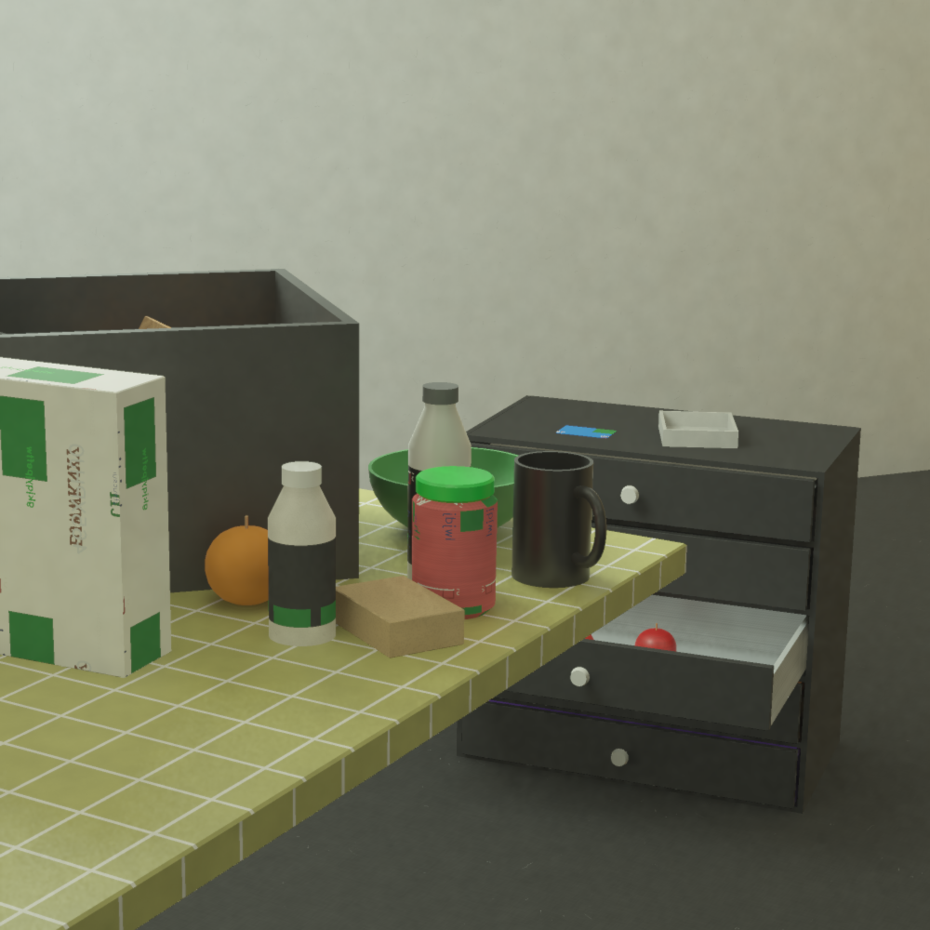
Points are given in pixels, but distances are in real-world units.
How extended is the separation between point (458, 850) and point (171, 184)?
179.1 cm

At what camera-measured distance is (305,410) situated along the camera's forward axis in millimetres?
1597

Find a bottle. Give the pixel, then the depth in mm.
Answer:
[301, 560], 1464 mm

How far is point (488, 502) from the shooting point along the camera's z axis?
1.534 metres

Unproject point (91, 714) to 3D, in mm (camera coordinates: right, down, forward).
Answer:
(-259, 173, 1341)

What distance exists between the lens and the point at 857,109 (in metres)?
4.738

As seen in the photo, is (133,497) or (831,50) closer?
(133,497)

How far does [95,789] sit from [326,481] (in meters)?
0.456

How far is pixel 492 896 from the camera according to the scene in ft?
8.935

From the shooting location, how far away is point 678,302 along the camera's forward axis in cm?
465.9

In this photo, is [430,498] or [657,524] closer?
[430,498]

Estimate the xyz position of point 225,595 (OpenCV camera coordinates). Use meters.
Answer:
(-0.192, 0.105, 1.555)

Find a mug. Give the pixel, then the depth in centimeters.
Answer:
(555,520), 161.5 centimeters

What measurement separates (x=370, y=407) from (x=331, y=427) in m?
2.788

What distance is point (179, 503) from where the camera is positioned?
158.5cm

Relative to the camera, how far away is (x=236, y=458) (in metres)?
1.590

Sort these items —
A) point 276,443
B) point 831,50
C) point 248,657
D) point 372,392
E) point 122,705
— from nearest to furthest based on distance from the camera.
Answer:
point 122,705, point 248,657, point 276,443, point 372,392, point 831,50

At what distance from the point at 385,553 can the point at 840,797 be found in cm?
157.0

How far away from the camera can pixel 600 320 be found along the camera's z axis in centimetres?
458.2
